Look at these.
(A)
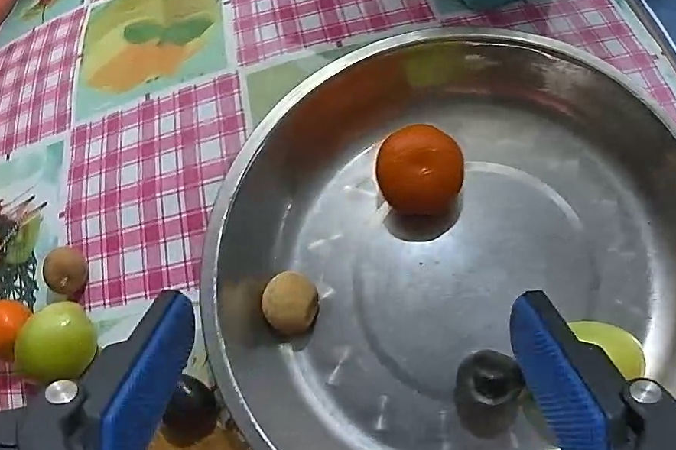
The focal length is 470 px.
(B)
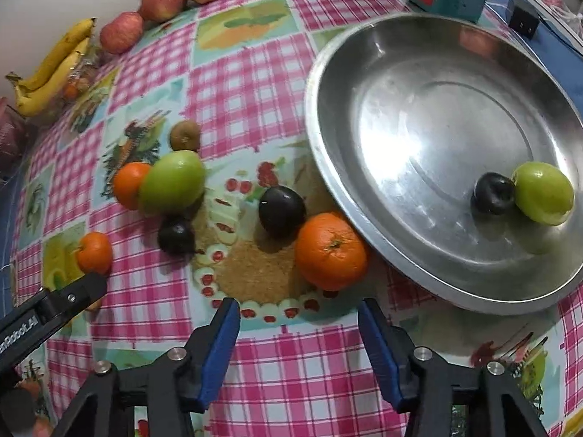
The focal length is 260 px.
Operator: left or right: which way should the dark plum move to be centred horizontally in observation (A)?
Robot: Right
